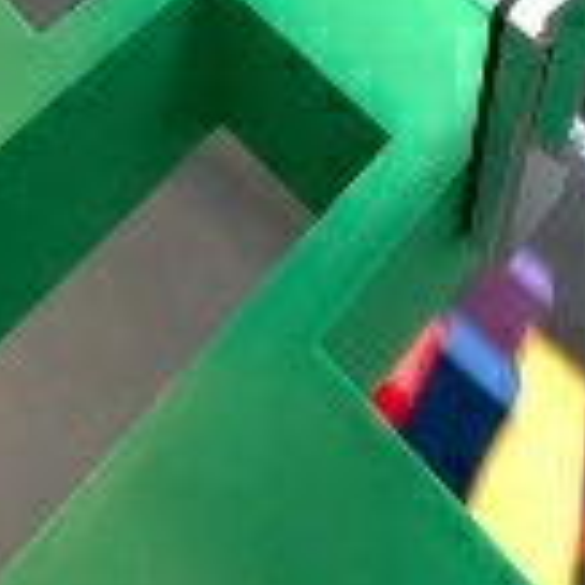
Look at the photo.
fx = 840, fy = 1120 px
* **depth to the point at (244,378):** 110 millimetres
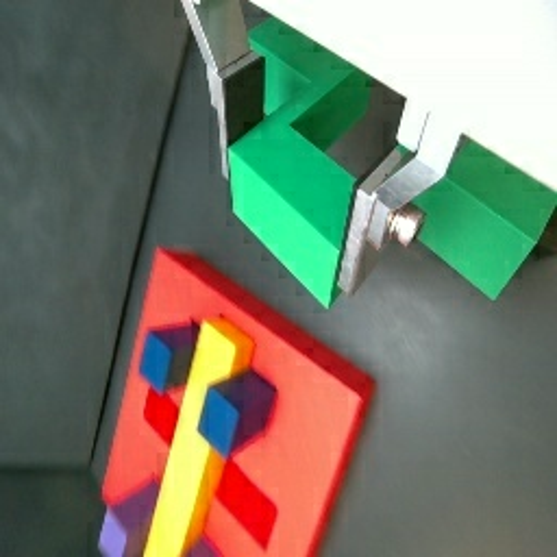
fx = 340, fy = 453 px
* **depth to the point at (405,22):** 65 millimetres
